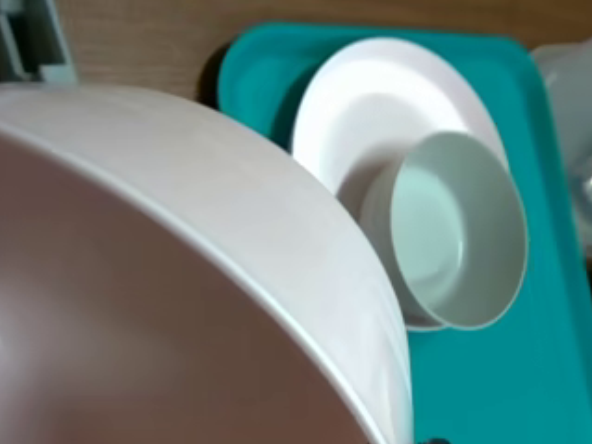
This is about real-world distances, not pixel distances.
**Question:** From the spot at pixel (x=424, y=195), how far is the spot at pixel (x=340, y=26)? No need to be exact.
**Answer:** around 119mm

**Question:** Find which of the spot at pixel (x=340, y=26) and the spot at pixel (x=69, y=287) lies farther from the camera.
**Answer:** the spot at pixel (x=340, y=26)

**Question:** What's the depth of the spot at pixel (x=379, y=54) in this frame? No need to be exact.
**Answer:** around 383mm

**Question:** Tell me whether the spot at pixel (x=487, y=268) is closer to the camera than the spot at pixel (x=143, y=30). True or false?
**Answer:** false

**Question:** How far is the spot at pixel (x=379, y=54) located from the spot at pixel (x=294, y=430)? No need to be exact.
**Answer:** around 298mm

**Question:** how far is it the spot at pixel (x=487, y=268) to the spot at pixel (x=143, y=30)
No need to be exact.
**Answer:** around 246mm

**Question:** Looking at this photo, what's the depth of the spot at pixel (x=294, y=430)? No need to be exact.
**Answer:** around 131mm

